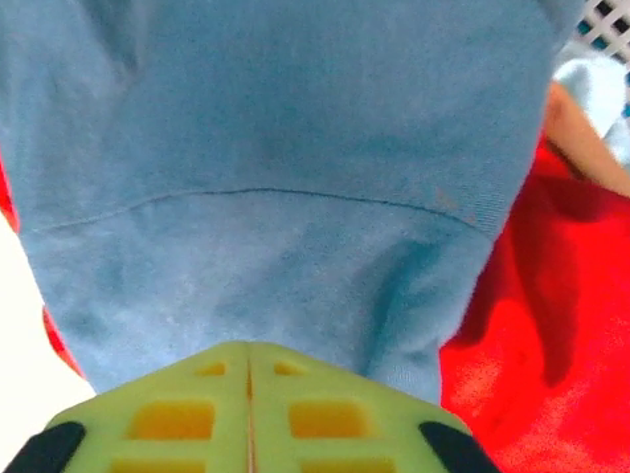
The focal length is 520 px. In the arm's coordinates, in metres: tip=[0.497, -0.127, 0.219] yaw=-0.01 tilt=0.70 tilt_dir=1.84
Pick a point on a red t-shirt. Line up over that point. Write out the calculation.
Red t-shirt: pixel (557, 343)
Spot straight below the gripper: (288, 341)
Gap right in the picture ~ 0.064 m
Gap up in the picture ~ 0.000 m
Picture right, in the arm's axes = (cos(yaw), sin(yaw)) = (cos(-0.01), sin(-0.01)) = (1.000, -0.010)
Picture up, in the arm's axes = (-sin(yaw), cos(yaw)) = (0.010, 1.000)
Move = gap right * picture right + gap up * picture up = 0.064 * (1.000, -0.010) + 0.000 * (0.010, 1.000) = (0.064, -0.001) m
Target = tip + move = (0.497, -0.127) + (0.064, -0.001) = (0.561, -0.128) m
Length of the move = sqrt(0.064**2 + (-0.001)**2) = 0.064 m
Already lined up (within 0.02 m)? 0.064 >= 0.02, so no
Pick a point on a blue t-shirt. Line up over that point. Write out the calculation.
Blue t-shirt: pixel (266, 77)
Spot straight below the gripper: (288, 341)
Gap right in the picture ~ -0.004 m
Gap up in the picture ~ 0.071 m
Picture right, in the arm's axes = (cos(yaw), sin(yaw)) = (cos(-0.01), sin(-0.01)) = (1.000, -0.010)
Picture up, in the arm's axes = (-sin(yaw), cos(yaw)) = (0.010, 1.000)
Move = gap right * picture right + gap up * picture up = -0.004 * (1.000, -0.010) + 0.071 * (0.010, 1.000) = (-0.003, 0.071) m
Target = tip + move = (0.497, -0.127) + (-0.003, 0.071) = (0.494, -0.056) m
Length of the move = sqrt((-0.003)**2 + 0.071**2) = 0.071 m
Already lined up (within 0.02 m)? 0.071 >= 0.02, so no
